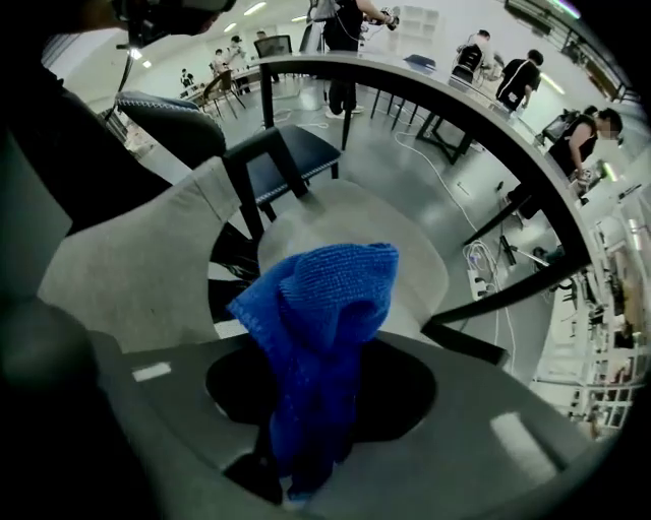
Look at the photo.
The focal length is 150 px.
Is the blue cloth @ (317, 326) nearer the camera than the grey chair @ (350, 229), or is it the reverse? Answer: the blue cloth
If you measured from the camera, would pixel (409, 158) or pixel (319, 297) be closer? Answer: pixel (319, 297)
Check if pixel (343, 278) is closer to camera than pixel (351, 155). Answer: yes
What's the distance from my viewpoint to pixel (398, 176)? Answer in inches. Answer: 39.8 in
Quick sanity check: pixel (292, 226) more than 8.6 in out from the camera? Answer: yes
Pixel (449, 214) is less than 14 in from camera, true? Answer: no
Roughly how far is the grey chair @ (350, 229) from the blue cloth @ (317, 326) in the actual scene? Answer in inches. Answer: 12.0 in
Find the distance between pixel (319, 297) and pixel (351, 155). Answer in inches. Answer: 52.5 in
